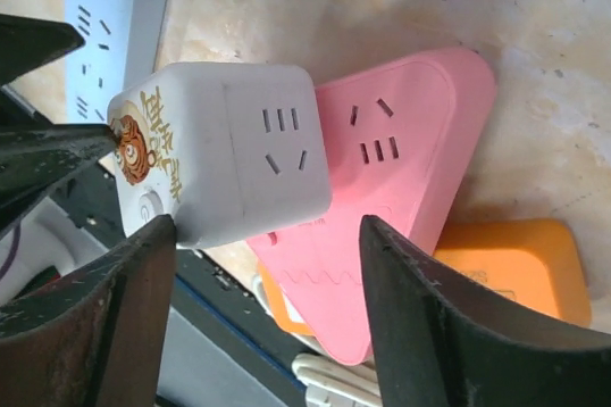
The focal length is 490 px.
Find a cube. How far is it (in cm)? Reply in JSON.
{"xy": [223, 151], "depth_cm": 14.6}
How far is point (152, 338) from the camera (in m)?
0.114
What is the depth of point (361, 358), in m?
0.205
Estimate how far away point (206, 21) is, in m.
0.239
